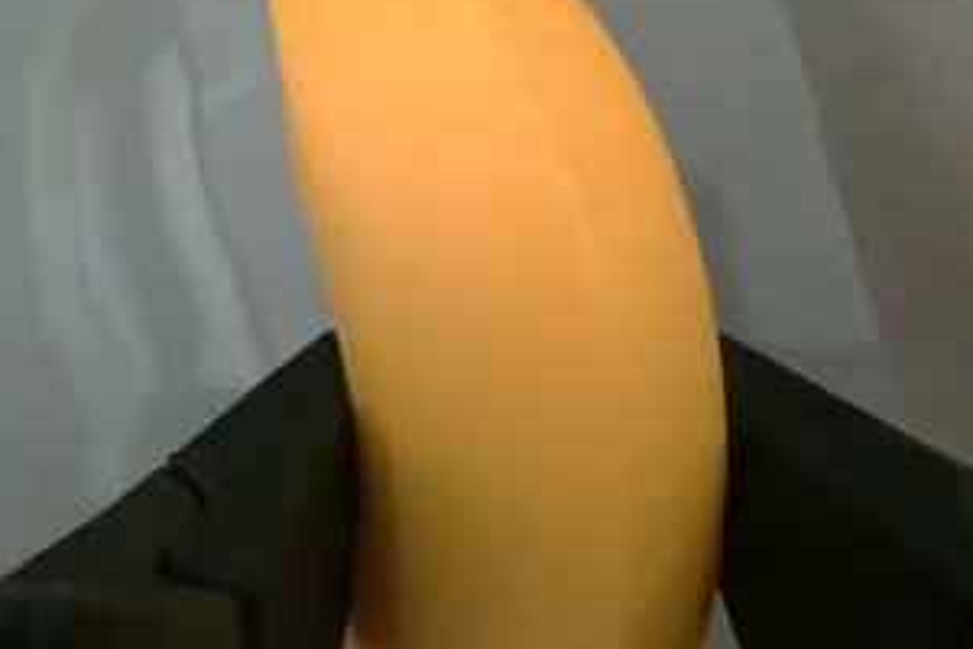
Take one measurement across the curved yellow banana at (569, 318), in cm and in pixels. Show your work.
Physical size ≈ 3.0 cm
Edges: (341, 338), (709, 307)
Size in pixels = √((709 - 341)² + (338 - 307)²) = 369 px
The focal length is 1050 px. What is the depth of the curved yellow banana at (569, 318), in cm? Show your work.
Distance = focal length × physical size / size in pixels = 1050 × 3.0 / 369 = 8.5 cm
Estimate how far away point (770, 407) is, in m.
0.087
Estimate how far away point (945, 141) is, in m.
0.104
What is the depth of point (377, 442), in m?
0.086
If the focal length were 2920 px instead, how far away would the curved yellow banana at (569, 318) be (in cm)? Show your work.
Distance = focal length × physical size / size in pixels = 2920 × 3.0 / 369 = 23.7 cm
